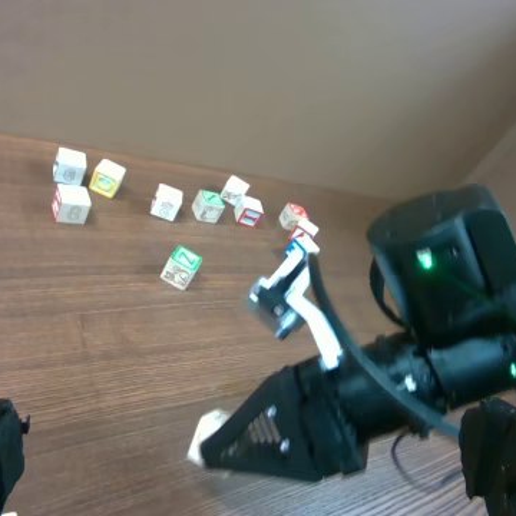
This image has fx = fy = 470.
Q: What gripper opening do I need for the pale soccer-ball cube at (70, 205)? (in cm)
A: 3.7
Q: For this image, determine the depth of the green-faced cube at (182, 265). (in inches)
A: 19.1
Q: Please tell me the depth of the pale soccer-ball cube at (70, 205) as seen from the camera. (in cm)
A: 47.6
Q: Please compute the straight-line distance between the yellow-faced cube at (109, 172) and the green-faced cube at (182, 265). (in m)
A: 0.154
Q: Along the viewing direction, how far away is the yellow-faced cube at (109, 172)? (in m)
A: 0.543
